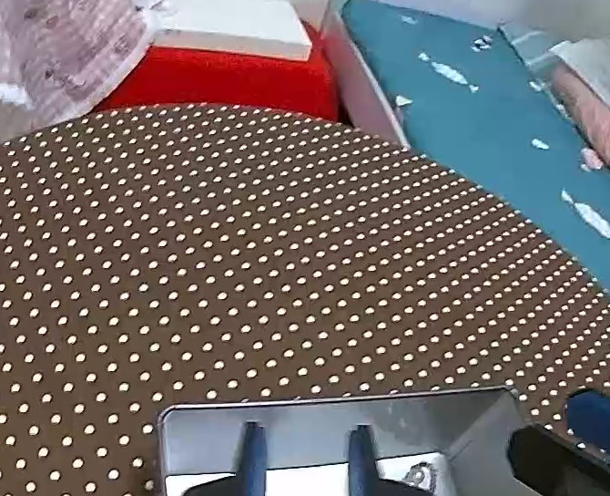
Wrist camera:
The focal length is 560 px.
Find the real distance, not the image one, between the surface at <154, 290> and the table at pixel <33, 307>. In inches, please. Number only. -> 2.6
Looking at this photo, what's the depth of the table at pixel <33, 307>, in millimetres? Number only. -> 262
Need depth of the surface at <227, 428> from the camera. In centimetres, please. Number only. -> 19.2
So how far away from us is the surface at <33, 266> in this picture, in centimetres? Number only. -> 27.9
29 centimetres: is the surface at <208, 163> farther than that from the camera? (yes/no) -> yes
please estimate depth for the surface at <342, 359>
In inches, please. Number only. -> 11.5
